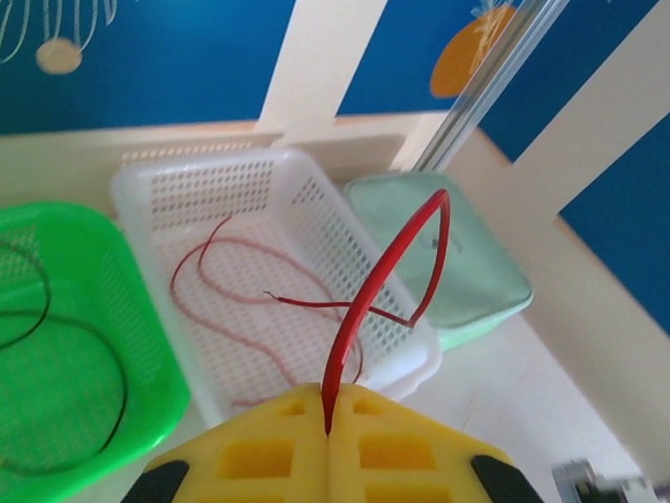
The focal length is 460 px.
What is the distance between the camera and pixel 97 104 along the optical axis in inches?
17.82

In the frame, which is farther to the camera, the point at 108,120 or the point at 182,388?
the point at 108,120

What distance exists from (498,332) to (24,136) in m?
0.662

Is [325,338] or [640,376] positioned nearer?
[325,338]

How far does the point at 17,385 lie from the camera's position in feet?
1.366

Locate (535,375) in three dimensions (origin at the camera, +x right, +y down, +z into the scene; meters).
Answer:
(0.294, 0.182, 0.674)

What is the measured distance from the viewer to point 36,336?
17.62 inches

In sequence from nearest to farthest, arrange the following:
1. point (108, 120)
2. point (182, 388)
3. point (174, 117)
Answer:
point (182, 388)
point (108, 120)
point (174, 117)

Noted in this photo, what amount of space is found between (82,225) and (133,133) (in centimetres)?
12.6

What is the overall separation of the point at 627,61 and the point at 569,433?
1.668 ft

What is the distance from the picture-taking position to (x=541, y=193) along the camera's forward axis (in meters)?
0.737

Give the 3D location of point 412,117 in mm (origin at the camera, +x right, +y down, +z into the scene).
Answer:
(129, -225, 757)

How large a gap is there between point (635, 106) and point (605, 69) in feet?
0.218

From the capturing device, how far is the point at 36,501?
301 millimetres

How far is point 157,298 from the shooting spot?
41.4 centimetres

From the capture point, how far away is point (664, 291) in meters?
0.630

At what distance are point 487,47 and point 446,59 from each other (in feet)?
0.265

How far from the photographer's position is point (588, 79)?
647 mm

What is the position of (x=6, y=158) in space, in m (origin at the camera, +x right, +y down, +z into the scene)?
(-0.337, -0.095, 0.449)

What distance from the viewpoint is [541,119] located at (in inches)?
28.03

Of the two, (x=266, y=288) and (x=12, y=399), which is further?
(x=266, y=288)

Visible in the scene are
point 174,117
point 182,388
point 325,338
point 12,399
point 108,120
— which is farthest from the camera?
point 325,338

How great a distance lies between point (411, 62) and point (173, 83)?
34.0cm
